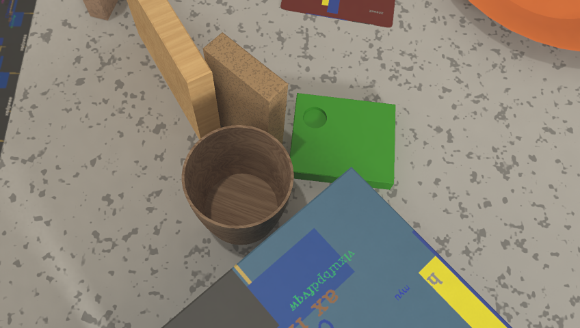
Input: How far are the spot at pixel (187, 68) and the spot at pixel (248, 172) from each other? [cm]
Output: 8.3 cm
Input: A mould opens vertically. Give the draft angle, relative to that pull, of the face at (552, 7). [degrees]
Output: 90°
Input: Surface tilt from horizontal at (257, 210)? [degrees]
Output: 0°
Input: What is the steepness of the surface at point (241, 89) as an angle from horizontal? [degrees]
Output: 90°
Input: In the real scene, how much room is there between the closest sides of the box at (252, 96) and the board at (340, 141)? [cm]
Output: 0.6 cm
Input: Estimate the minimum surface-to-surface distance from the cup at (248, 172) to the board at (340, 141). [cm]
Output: 1.0 cm
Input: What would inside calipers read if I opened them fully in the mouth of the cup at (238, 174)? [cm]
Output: 5.6 cm
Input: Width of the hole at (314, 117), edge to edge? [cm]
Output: 1.6 cm
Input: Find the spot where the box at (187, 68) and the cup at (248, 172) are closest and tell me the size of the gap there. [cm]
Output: 2.2 cm
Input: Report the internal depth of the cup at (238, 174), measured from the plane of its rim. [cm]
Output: 5.4 cm
